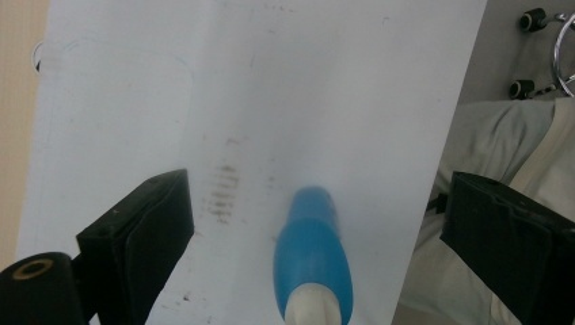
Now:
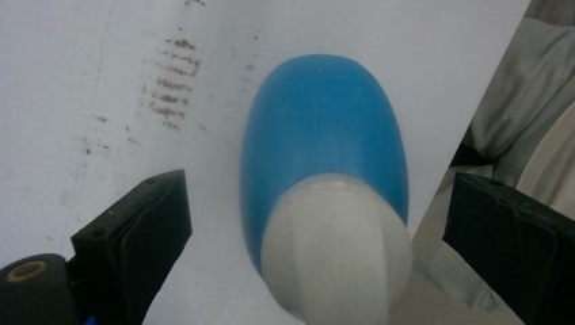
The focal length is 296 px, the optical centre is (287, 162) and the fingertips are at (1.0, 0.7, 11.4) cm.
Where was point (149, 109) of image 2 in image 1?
[208, 212]
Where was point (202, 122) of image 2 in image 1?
[243, 217]
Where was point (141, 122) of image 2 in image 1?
[203, 221]
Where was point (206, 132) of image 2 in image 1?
[246, 223]
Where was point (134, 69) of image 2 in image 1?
[197, 187]
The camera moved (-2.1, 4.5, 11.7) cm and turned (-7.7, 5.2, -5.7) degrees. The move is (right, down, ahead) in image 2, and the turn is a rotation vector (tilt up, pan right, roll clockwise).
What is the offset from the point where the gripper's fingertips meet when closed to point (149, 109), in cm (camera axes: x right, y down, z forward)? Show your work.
In image 1: (208, 212)
Lens distortion: small
Corrected for the turn = (208, 212) rotated by (7.7, -5.2, 5.7) degrees = (177, 163)
Parallax in y = 163 − 109 = 54 px
Pixels from centre = 163 − 162 = 1 px
Depth = (focal length × move down − pixels from centre × move ahead) / parallax = (296 × 4.5 − 1 × 11.7) / 54 = (1332 − 11.7) / 54 = 1320.3 / 54 = 24.4 cm
Right of the camera ≈ -11.5 cm
Down from the camera ≈ -4.5 cm
From the fingertips = (right, down, depth) − fingertips = (-11.5, -4.5, 24.4) − (1.0, 0.7, 11.4) = (-12.5, -5.2, 13.0) cm
Between the fingers? no
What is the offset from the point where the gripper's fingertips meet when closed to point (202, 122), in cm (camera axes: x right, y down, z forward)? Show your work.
In image 1: (243, 217)
Lens distortion: small
Corrected for the turn = (243, 217) rotated by (7.7, -5.2, 5.7) degrees = (213, 171)
Parallax in y = 171 − 122 = 49 px
Pixels from centre = 171 − 162 = 9 px
Depth = (focal length × move down − pixels from centre × move ahead) / parallax = (296 × 4.5 − 9 × 11.7) / 49 = (1332 − 105.3) / 49 = 1226.7 / 49 = 25.0 cm
Right of the camera = (x − centre x) × depth / focal length = (202 − 287) × 25.0 / 296 = -7.2 cm
Down from the camera = (y − centre y) × depth / focal length = (122 − 162) × 25.0 / 296 = -3.4 cm
From the fingertips = (right, down, depth) − fingertips = (-7.2, -3.4, 25.0) − (1.0, 0.7, 11.4) = (-8.2, -4.1, 13.6) cm
Between the fingers? no
